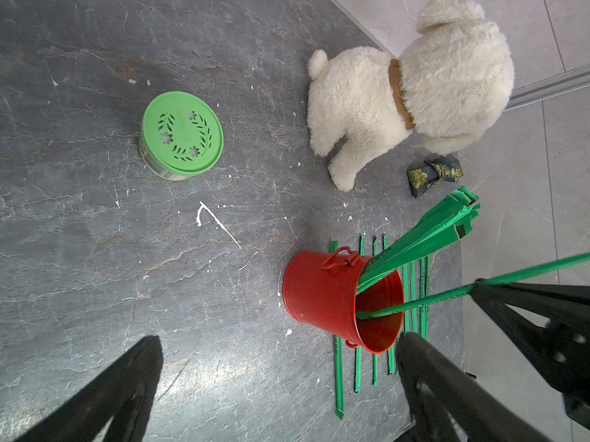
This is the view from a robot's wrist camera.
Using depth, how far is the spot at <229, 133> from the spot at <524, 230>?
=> roughly 82.3 cm
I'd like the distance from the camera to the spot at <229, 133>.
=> roughly 28.7 cm
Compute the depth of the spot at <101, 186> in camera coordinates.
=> roughly 20.6 cm
